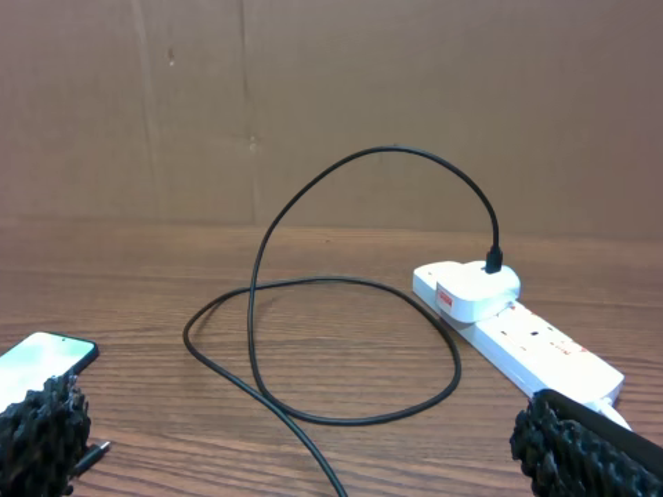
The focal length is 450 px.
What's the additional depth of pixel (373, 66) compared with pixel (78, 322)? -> approximately 113 mm
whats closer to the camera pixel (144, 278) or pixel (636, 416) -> pixel (636, 416)
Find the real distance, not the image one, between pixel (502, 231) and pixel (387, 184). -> approximately 169 mm
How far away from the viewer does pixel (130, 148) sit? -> approximately 617 mm
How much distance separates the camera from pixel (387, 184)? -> approximately 605 mm
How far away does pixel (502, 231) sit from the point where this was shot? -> approximately 617 mm
